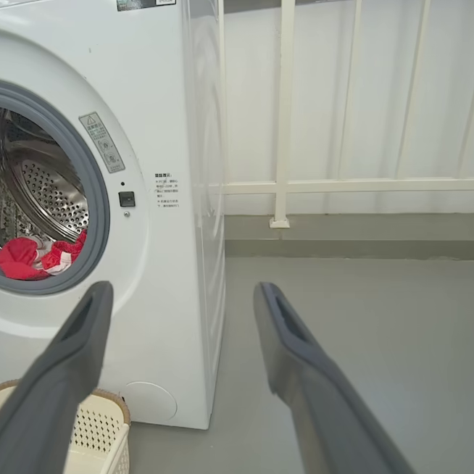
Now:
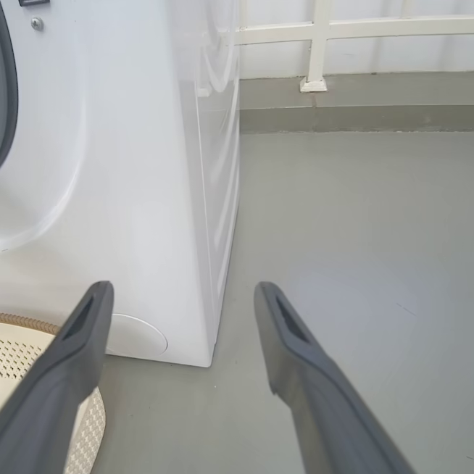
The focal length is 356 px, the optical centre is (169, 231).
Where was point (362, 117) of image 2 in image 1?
[318, 247]
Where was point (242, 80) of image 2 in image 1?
[225, 217]
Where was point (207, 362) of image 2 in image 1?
[206, 425]
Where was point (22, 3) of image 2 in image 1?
[121, 205]
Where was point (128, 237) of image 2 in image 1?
[158, 325]
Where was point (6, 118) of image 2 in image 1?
[95, 256]
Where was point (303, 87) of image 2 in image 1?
[271, 224]
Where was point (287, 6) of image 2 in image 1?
[258, 170]
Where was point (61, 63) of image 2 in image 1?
[135, 231]
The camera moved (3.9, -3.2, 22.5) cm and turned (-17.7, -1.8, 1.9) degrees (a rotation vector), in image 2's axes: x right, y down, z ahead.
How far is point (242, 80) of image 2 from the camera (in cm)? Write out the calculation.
Match in image 1: (225, 217)
Lens distortion: small
Without the rotation = (225, 217) rotated by (17.7, 1.8, -1.9) degrees = (238, 99)
Disparity in y = 99 − 80 = 19 px
Pixels from centre = 99 − 231 = -132 px
Depth = (focal length × move down − pixels from centre × move ahead) ÷ disparity = (356 × (-3.2) − (-132) × 22.5) ÷ 19 = (-1139.2 − (-2970)) ÷ 19 = 1830.8 ÷ 19 = 96.4 cm
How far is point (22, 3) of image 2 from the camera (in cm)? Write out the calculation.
Match in image 1: (121, 205)
Lens distortion: small
Without the rotation = (121, 205) rotated by (17.7, 1.8, -1.9) degrees = (127, 90)
Disparity in x = 127 − 22 = 105 px
Pixels from centre = 127 − 169 = -42 px
Depth = (focal length × move right − pixels from centre × move ahead) ÷ disparity = (356 × 3.9 − (-42) × 22.5) ÷ 105 = (1388.4 − (-945)) ÷ 105 = 2333.4 ÷ 105 = 22.2 cm
